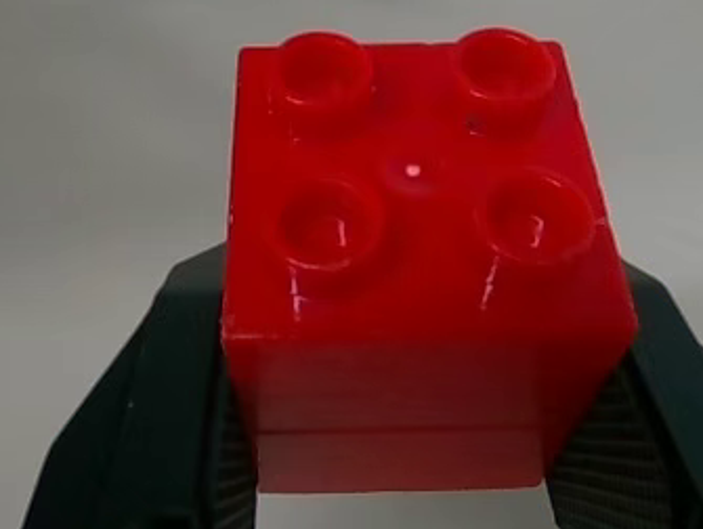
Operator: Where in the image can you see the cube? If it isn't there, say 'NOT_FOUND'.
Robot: (422, 246)
